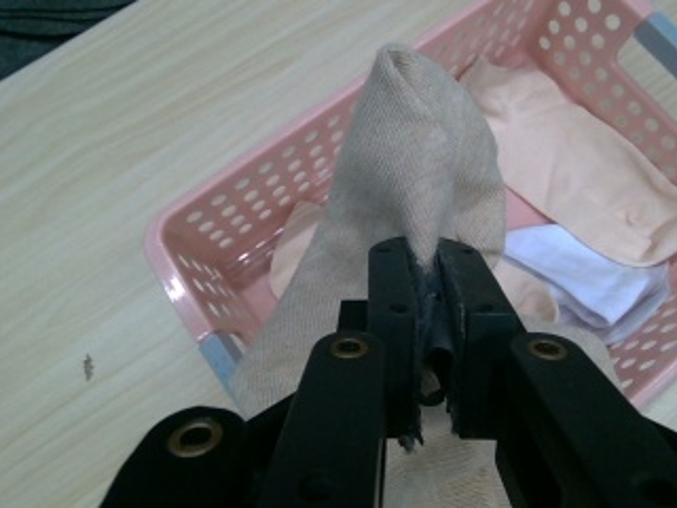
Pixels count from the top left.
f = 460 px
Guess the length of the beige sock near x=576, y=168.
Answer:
17.8 cm
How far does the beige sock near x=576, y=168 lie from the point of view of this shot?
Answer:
31.4 cm
